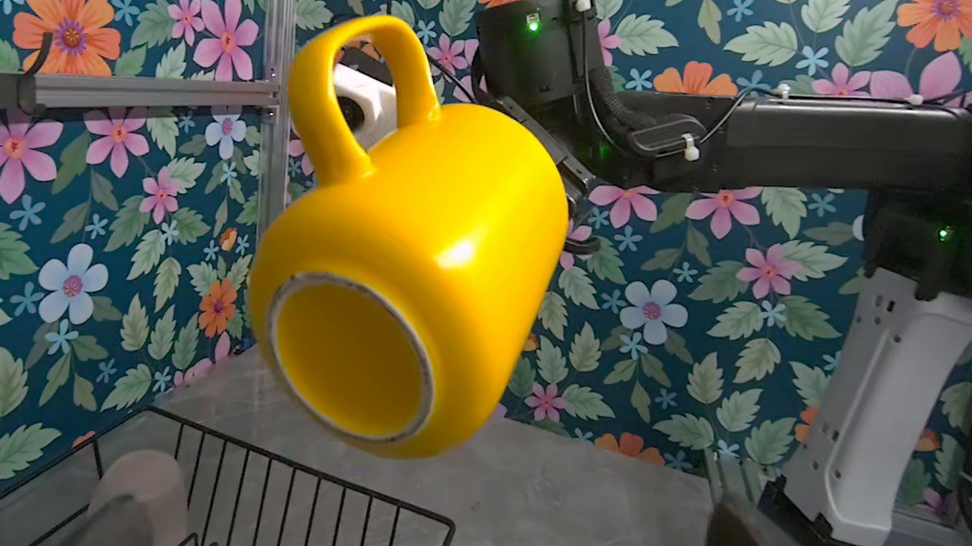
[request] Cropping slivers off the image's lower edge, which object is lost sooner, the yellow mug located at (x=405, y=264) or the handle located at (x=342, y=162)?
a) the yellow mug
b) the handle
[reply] a
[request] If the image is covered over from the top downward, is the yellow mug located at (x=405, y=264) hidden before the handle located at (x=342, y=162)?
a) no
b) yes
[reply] a
